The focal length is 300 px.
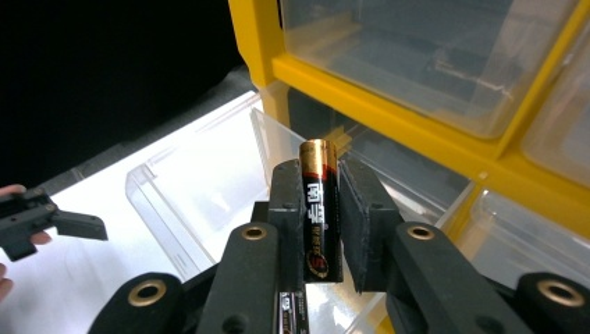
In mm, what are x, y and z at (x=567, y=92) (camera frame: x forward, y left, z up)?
(86, -78, 21)

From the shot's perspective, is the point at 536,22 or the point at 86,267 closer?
the point at 536,22

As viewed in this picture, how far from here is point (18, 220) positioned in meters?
0.24

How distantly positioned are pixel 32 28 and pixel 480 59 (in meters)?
1.20

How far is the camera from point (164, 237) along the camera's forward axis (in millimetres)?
125

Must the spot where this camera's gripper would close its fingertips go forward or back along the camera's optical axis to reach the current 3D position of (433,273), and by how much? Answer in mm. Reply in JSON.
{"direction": "back", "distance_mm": 57}

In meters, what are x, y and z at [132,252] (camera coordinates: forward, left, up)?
(0.339, 0.182, -0.097)

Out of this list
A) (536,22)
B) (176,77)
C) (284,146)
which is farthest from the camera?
(176,77)

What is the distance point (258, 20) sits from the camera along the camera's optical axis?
154 millimetres

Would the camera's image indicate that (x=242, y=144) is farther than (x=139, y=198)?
Yes

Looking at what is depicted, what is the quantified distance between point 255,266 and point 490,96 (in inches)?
3.80

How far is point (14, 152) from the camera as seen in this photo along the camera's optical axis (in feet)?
3.37

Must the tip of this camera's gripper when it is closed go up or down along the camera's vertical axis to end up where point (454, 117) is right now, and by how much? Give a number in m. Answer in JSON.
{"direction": "up", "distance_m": 0.025}

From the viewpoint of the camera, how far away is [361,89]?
0.15 meters

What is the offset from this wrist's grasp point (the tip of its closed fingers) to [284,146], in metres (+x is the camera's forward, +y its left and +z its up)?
(0.058, 0.014, 0.018)

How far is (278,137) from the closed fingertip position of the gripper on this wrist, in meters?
0.06

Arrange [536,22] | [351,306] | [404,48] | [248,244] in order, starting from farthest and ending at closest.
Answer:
1. [351,306]
2. [404,48]
3. [536,22]
4. [248,244]

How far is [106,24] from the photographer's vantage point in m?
1.01

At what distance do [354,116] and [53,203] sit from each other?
0.871 feet

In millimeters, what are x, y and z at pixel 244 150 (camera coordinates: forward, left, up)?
(192, 32, 10)

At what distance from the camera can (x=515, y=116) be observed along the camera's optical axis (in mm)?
96

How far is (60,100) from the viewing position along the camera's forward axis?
1037 mm

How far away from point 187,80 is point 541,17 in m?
1.45

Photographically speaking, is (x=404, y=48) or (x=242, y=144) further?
(x=242, y=144)

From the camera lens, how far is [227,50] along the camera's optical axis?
1.46m

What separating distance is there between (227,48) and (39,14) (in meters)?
0.72

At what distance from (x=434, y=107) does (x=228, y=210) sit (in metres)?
0.14
